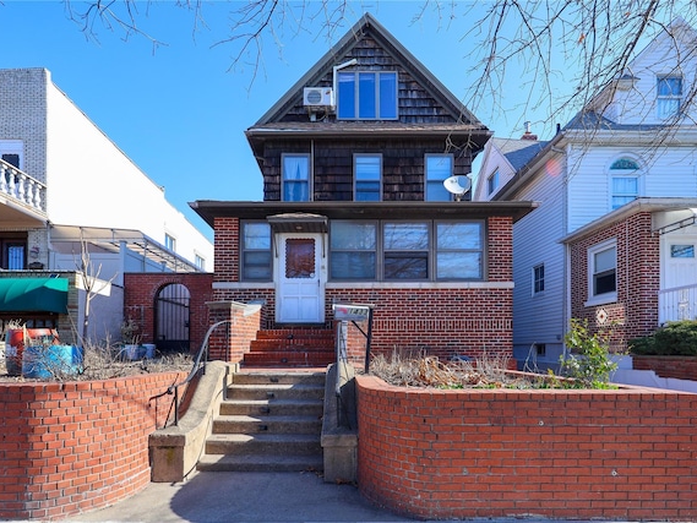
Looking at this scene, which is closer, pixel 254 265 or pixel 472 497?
pixel 472 497

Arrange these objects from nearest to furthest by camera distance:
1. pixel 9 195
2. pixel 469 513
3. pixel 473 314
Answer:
pixel 469 513, pixel 473 314, pixel 9 195

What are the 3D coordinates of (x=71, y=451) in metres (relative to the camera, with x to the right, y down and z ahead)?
(-2.48, 1.70, 3.97)

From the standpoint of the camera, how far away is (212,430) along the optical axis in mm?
5610

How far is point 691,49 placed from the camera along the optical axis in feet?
13.6

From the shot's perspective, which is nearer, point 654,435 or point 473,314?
point 654,435

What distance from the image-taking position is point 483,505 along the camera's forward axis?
12.9ft

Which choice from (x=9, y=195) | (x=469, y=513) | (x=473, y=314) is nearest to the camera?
(x=469, y=513)

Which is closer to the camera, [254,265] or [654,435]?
[654,435]

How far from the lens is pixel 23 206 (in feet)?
43.0

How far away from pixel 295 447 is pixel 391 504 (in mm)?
1573

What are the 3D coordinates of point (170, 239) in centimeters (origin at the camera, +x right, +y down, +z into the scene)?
(-1107, -138, 2781)

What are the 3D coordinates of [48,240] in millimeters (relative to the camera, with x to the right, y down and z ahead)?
(-9712, -678, 14337)

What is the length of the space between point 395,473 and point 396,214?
7.34m

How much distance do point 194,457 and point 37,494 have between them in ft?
5.10

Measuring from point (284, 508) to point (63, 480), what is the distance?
1983 mm

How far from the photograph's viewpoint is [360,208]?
34.7ft

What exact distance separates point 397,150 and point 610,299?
22.5 feet

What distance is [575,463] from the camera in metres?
3.93

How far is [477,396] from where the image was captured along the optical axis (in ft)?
13.1

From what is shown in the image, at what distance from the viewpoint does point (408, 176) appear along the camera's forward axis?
40.8 feet

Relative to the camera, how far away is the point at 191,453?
4972 millimetres

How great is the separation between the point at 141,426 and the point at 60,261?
12246 mm
